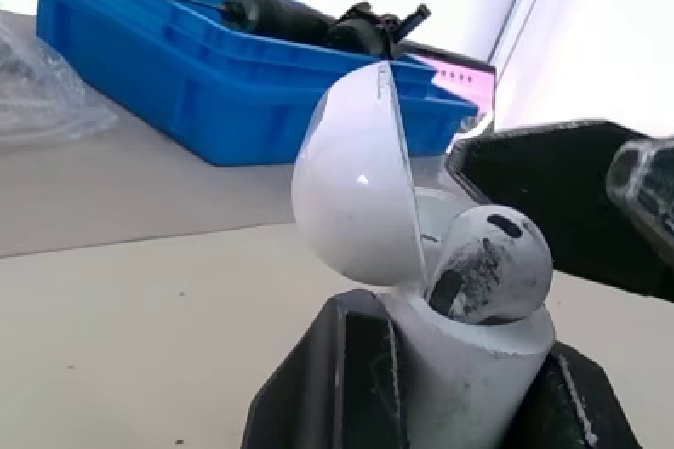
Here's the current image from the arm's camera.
Q1. From the camera's view, which side of the earbud at (494, 267) should you push, right or left, to slide it toward the lid?
A1. right

Q2. Which side of the earbud at (494, 267) needs a block so the lid can't slide sideways into it, left or right, from the camera's view?
A2. left

